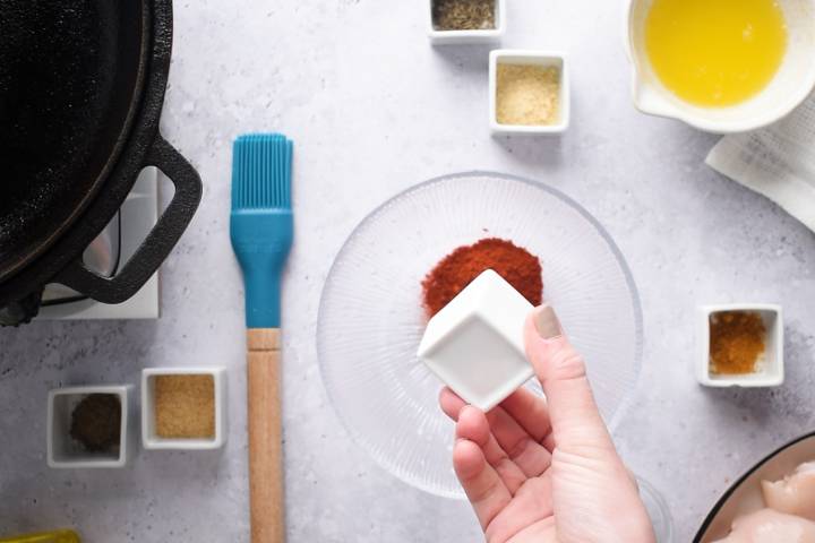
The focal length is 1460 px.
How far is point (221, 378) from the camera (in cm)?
87.4
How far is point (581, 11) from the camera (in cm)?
88.6
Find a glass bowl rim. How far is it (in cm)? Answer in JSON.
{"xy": [423, 186], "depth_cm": 86.2}
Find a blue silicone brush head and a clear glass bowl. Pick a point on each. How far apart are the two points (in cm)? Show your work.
Blue silicone brush head: pixel (262, 220), depth ≈ 87.8 cm
Clear glass bowl: pixel (396, 315), depth ≈ 87.4 cm
Difference across the image ≈ 9.9 cm
Depth difference = 87.8 - 87.4 = 0.4 cm
Distance = √(difference across the image² + depth difference²) = √(9.9² + 0.4²) = 9.9 cm
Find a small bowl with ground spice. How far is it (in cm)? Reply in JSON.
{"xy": [740, 345], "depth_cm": 87.6}
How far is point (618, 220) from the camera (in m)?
0.893
